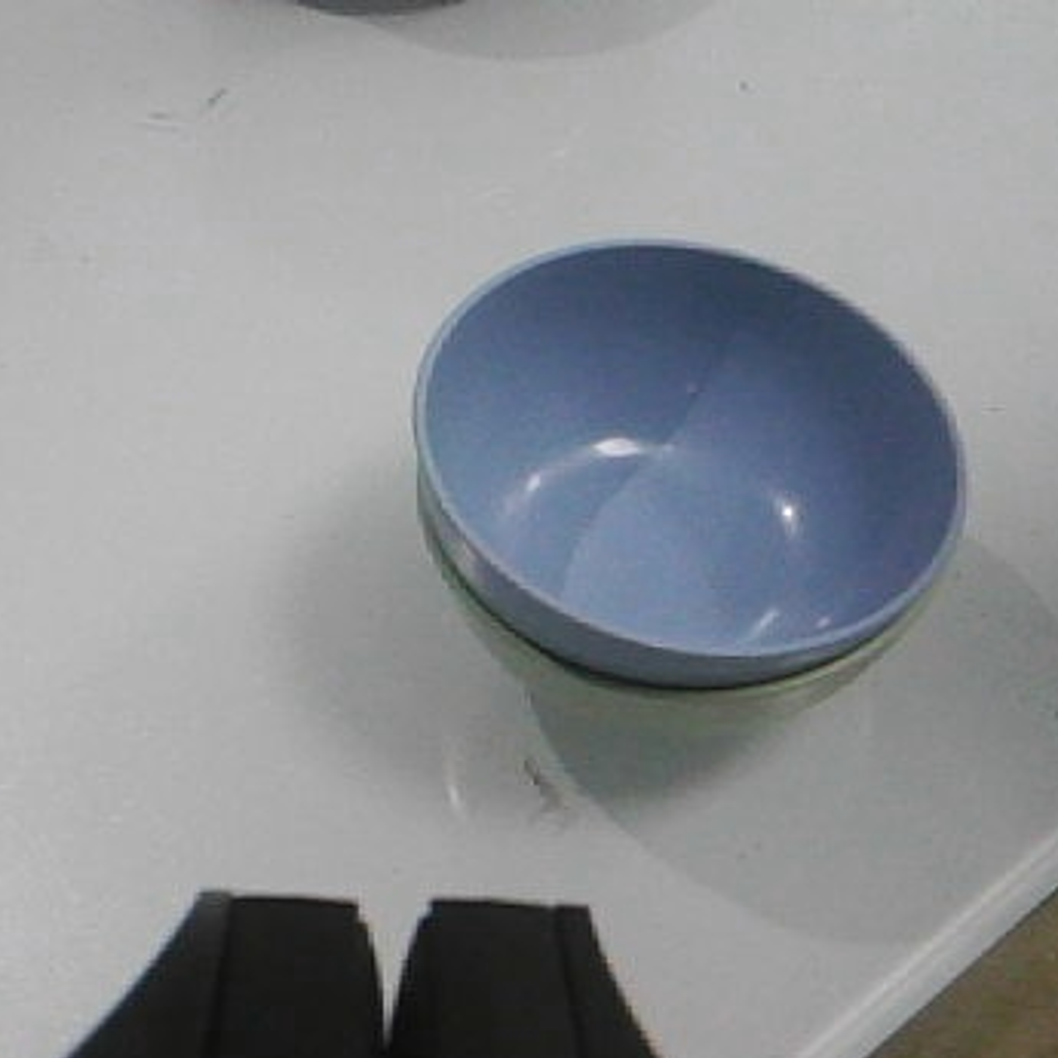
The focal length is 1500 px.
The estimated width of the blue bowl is 0.129 m.
